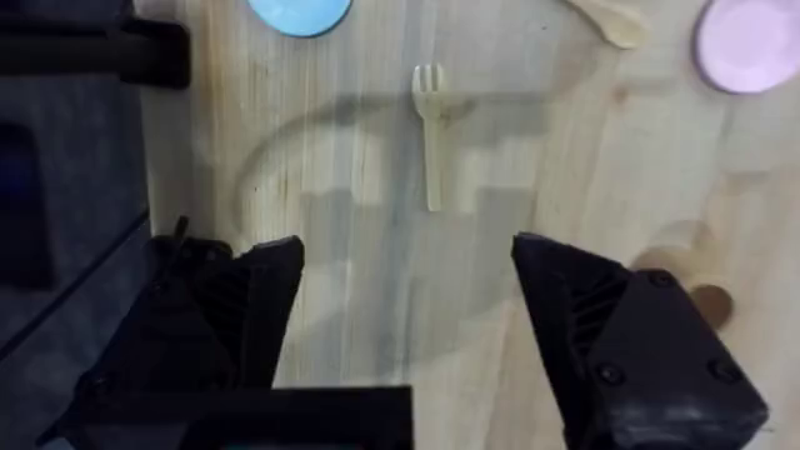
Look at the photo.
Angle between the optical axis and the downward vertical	18 degrees
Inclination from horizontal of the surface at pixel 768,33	3 degrees
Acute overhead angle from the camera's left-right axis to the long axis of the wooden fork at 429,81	89 degrees
